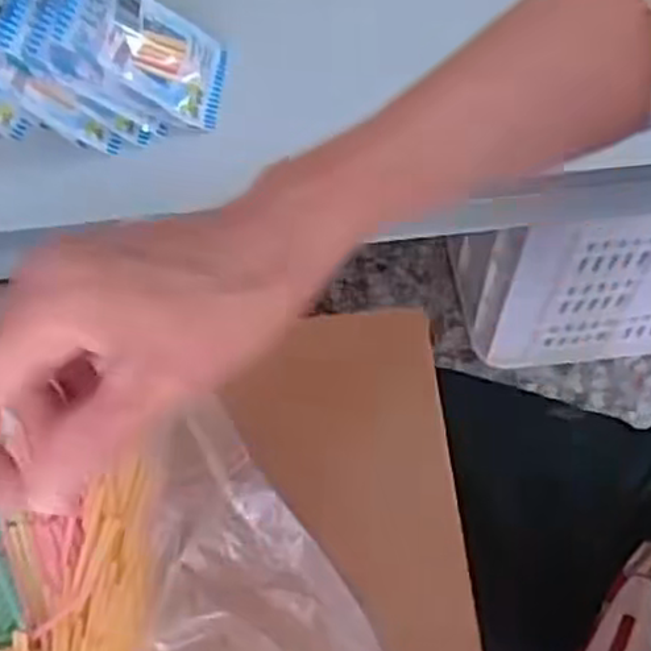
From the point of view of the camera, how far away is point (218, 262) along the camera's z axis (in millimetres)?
270

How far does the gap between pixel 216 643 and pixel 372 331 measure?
153 millimetres

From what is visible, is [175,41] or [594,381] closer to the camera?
[175,41]

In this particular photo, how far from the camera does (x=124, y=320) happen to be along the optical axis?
0.26 metres

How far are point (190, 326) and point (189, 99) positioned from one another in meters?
0.28

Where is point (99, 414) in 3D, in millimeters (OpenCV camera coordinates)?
(-69, 27, 272)

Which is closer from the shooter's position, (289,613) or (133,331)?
(133,331)

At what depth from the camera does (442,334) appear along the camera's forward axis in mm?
1228

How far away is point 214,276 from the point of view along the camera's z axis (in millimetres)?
269

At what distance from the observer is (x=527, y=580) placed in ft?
1.84

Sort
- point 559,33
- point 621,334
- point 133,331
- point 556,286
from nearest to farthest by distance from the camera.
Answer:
point 133,331 < point 559,33 < point 556,286 < point 621,334

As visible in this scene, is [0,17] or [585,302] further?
[585,302]

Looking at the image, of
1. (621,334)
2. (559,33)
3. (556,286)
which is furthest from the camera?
(621,334)

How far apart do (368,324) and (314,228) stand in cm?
14.3

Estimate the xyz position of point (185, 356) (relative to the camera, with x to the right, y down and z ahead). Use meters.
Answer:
(-0.042, 0.009, 0.267)

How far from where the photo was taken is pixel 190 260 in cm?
26.8

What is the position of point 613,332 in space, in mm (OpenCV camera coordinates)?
(361, 7, 1167)

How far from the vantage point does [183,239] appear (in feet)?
0.88

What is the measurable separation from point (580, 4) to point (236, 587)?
25.6cm

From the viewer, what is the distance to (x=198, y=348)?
26.7 cm

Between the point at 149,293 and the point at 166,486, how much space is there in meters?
0.13

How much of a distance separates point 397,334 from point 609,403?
857mm

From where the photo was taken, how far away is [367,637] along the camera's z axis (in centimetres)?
34.4
